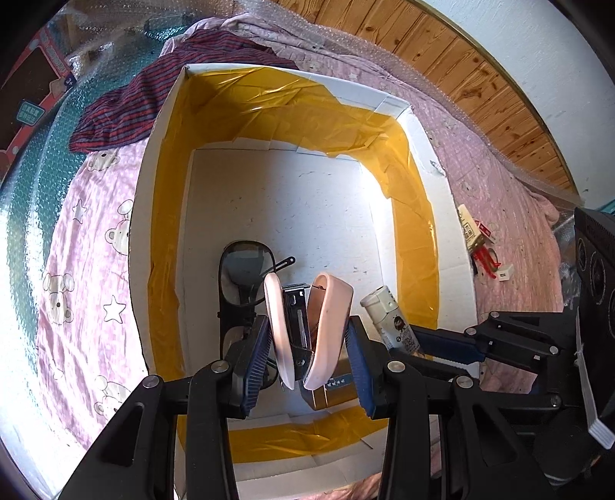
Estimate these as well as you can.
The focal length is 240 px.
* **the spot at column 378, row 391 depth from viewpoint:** 7.1 centimetres
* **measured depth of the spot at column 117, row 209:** 19.5 centimetres
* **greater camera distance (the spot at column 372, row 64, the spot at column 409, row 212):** the spot at column 372, row 64
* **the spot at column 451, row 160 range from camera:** 39.9 centimetres
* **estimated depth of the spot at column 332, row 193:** 28.0 centimetres
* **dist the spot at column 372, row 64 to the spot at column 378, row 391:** 59.7 centimetres
